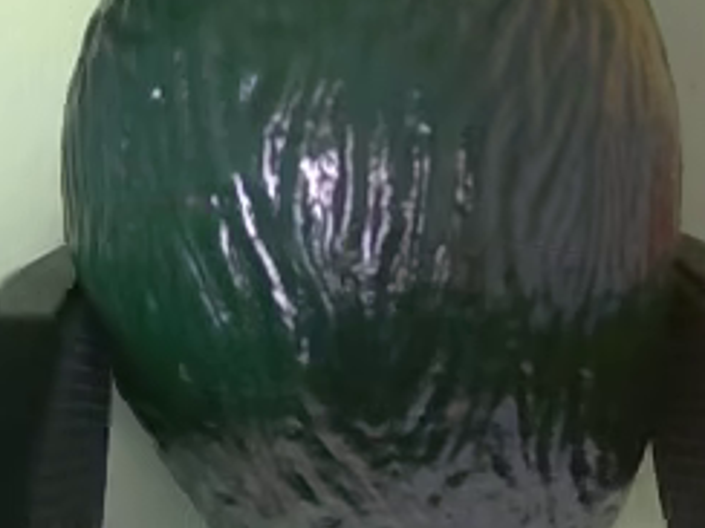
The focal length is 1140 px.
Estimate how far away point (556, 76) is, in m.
0.10
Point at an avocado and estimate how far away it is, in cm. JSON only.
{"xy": [371, 165], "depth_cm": 10.1}
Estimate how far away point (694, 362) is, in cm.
11.9
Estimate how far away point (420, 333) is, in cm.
10.3
